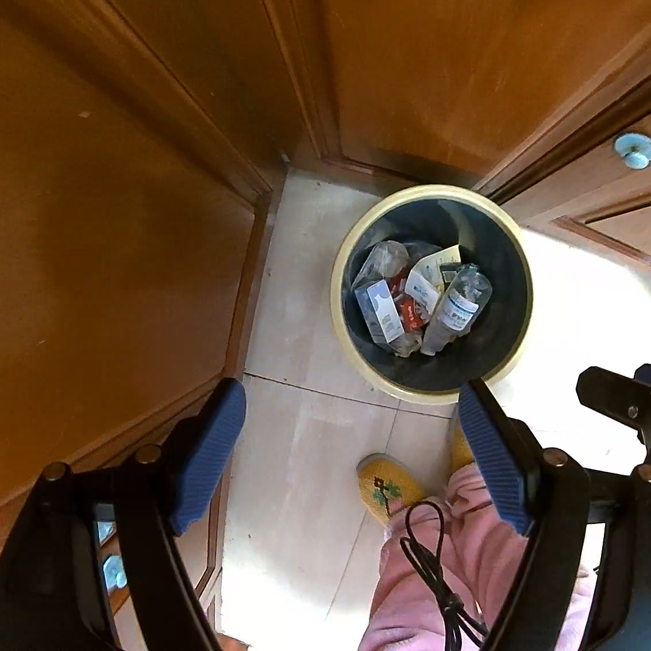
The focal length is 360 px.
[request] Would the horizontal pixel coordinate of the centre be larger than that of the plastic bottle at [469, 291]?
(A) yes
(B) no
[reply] B
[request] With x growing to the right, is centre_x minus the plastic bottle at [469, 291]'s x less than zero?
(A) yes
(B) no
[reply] A
